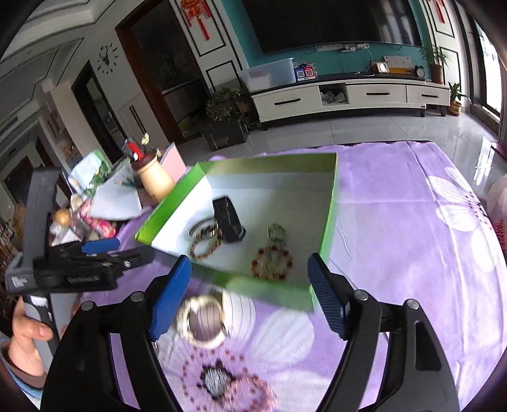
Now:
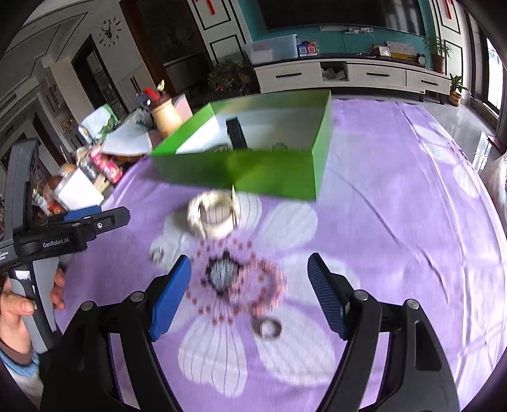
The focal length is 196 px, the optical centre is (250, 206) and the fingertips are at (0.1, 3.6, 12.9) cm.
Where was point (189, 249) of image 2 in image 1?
[183, 350]
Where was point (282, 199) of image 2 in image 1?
[277, 307]
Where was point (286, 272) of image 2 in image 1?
[277, 388]
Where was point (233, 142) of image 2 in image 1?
[222, 230]
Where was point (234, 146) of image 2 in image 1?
[223, 234]
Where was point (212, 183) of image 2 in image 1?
[201, 277]
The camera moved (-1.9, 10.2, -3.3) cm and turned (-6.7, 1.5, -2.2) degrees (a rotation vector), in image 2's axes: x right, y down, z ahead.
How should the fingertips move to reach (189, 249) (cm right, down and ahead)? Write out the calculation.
Same point in image 1: (183, 350)
Lens distortion: too large to triangulate
Estimated depth ≈ 23.7 cm
Right of the camera ≈ -7.8 cm
Down from the camera ≈ 5.5 cm
From the fingertips = (right, down, depth) - fingertips = (-7.8, 5.5, 23.7) - (0.1, 3.6, 12.9) = (-7.9, 1.9, 10.8) cm
If I closed now, would that point be between the fingertips? no
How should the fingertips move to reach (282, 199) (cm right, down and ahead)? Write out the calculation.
Same point in image 1: (277, 307)
Lens distortion: too large to triangulate
Estimated depth ≈ 24.9 cm
Right of the camera = (x - centre x) × depth / focal length = (282 - 250) × 24.9 / 196 = 4.1 cm
Down from the camera = (y - centre y) × depth / focal length = (199 - 206) × 24.9 / 196 = -0.9 cm
From the fingertips = (right, down, depth) - fingertips = (4.1, -0.9, 24.9) - (0.1, 3.6, 12.9) = (4.0, -4.5, 12.0) cm
If I closed now, would that point be between the fingertips? no
